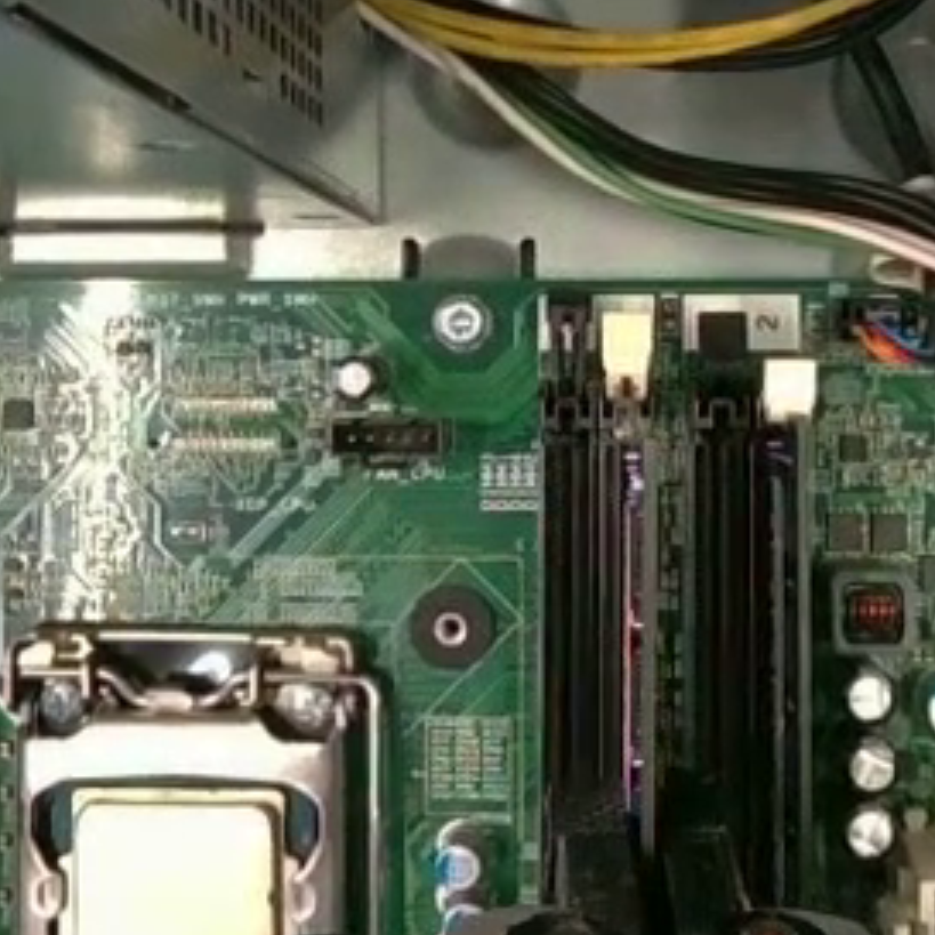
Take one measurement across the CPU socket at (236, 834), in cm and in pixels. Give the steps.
True span ≈ 4.9 cm
Edges: (23, 841), (379, 831)
Apparent span = √((379 - 23)² + (841 - 831)²) = 356 px
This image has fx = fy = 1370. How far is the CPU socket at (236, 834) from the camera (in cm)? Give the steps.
Depth = focal length · true span / apparent span = 1370 · 4.9 / 356 = 18.9 cm
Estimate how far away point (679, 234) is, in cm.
20.0
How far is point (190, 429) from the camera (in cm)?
19.5
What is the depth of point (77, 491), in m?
0.196
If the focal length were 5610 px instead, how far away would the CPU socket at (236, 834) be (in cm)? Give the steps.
Depth = focal length · true span / apparent span = 5610 · 4.9 / 356 = 77.2 cm
